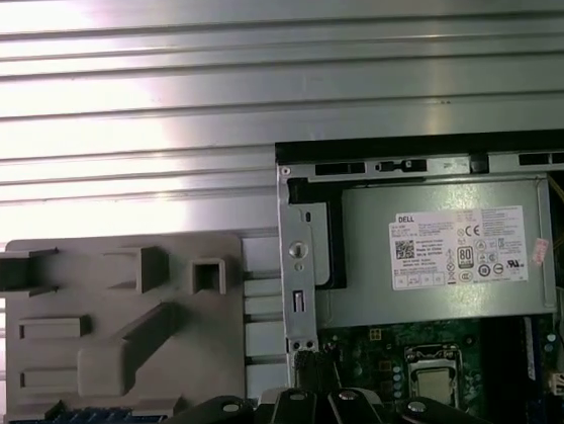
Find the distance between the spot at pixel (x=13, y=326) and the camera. about 370 mm
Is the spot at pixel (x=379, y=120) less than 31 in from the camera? yes
